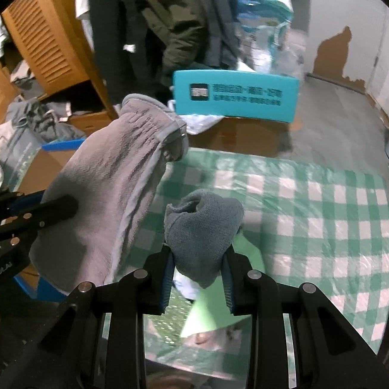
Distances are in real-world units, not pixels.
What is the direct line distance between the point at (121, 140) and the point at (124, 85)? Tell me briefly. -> I'd say 51.4cm.
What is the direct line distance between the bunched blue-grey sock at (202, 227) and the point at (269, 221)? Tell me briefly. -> I'd say 23.5cm.
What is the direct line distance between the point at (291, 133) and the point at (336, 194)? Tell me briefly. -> I'd say 67.0cm.
